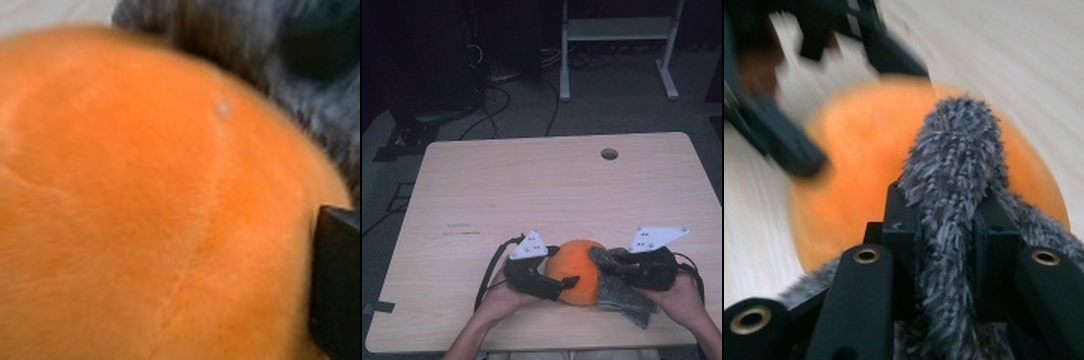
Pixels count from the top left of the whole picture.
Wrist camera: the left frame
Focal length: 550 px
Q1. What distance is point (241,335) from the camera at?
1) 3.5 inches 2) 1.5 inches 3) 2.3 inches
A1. 1

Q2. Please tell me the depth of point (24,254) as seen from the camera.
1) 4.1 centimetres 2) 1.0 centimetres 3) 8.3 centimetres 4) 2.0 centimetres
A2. 3

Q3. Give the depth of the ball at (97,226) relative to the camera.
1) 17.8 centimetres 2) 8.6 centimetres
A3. 2

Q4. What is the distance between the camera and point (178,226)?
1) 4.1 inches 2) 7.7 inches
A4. 1

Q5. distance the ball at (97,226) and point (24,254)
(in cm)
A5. 1.2 centimetres

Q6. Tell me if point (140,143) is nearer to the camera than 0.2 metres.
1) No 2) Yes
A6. 2

